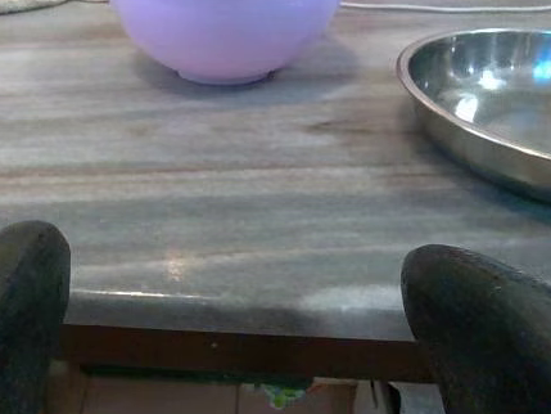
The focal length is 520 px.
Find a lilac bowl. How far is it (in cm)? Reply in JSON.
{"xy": [225, 1], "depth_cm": 23.7}
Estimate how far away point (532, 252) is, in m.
0.181
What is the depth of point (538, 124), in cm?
24.5
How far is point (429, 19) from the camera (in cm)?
39.3
